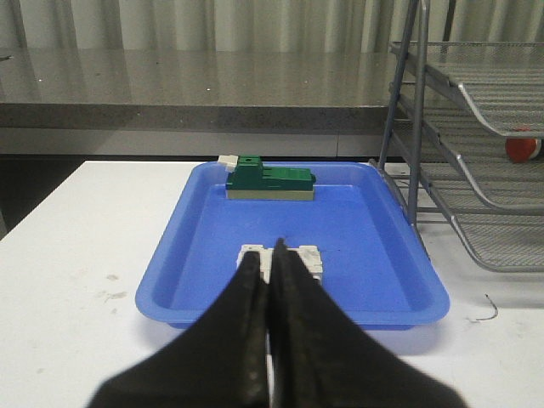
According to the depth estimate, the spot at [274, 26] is 122.8 centimeters from the camera.
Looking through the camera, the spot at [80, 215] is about 53.2 centimeters away.
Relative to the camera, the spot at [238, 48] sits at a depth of 125.3 centimeters.
